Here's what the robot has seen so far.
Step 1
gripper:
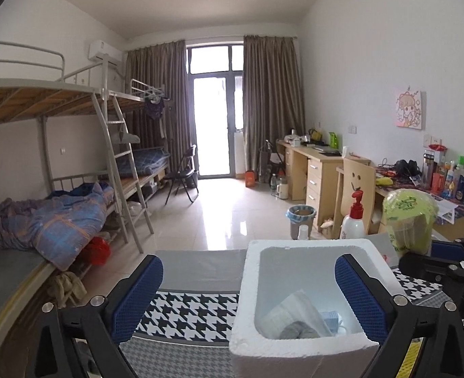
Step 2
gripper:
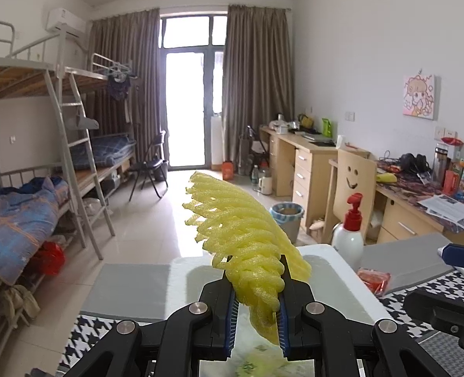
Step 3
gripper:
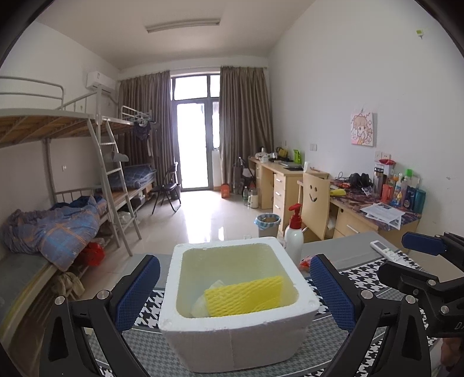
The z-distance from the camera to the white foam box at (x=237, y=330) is fourteen centimetres.
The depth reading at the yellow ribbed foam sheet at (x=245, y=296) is twenty-one centimetres.
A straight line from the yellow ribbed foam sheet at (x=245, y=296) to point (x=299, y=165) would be two hundred forty-seven centimetres long.
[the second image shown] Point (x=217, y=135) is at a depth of three hundred eighty-six centimetres.
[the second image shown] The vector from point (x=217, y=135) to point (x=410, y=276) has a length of three hundred sixty-nine centimetres.
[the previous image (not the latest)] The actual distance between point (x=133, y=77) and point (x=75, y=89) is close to one hundred seventy-one centimetres.
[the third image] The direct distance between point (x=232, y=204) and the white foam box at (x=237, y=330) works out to three hundred three centimetres.
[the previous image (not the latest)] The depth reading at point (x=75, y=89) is one hundred fifty-four centimetres.
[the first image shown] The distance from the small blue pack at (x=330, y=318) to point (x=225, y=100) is three hundred ninety-four centimetres.
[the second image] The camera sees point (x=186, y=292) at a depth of nineteen centimetres.
